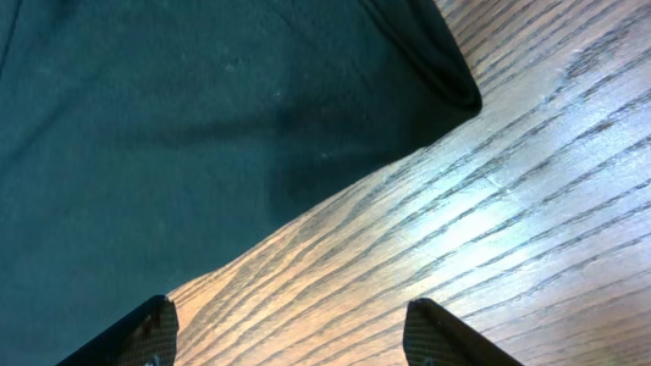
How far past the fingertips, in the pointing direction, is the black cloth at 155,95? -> About 6.7 centimetres.
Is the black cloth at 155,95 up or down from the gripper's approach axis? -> It's up in the gripper's frame.
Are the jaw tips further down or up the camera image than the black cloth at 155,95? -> In the camera image, the jaw tips appear further down.
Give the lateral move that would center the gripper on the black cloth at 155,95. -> It comes to 4.8 centimetres left.
